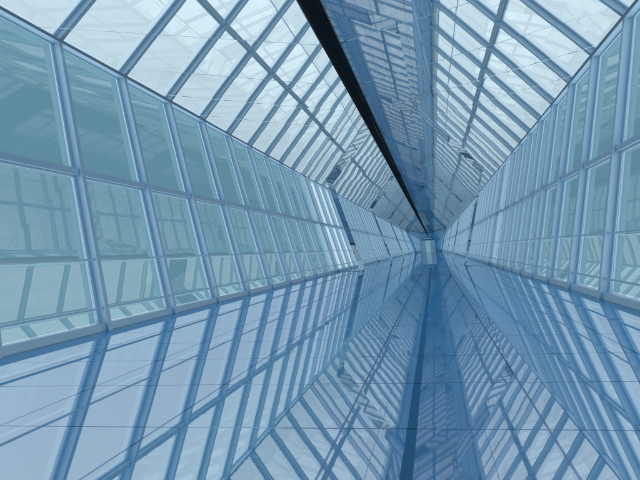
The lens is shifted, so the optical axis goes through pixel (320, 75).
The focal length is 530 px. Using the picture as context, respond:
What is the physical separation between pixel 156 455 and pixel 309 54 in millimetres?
5655

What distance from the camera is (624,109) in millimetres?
8677

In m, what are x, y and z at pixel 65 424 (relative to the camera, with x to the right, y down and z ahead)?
(-1.46, 2.01, 3.04)

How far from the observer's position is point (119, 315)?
3443 cm

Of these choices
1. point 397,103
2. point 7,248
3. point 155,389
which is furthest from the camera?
point 7,248

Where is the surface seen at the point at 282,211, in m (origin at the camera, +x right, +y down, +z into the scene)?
(-1.36, 4.99, 19.34)

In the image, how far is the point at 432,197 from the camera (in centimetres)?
3265

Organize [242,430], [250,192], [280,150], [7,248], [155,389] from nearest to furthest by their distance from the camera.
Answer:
[242,430]
[155,389]
[280,150]
[250,192]
[7,248]

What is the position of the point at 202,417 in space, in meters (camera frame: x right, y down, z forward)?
(-0.67, 1.96, 3.02)

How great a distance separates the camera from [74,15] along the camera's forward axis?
7.55 m

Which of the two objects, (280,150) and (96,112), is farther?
(96,112)

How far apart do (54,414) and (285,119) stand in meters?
9.53

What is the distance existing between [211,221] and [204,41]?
84.6 feet

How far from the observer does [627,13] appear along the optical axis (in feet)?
29.3

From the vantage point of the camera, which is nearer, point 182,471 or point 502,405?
point 182,471

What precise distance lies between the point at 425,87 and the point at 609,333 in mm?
5650

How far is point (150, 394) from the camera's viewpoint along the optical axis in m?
3.63

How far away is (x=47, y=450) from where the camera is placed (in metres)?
2.61

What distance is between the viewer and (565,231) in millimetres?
21090

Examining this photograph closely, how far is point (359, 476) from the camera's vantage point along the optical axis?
2127mm

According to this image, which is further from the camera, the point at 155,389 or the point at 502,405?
the point at 155,389

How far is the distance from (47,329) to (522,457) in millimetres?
44194

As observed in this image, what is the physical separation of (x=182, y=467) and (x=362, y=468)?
2.59 ft
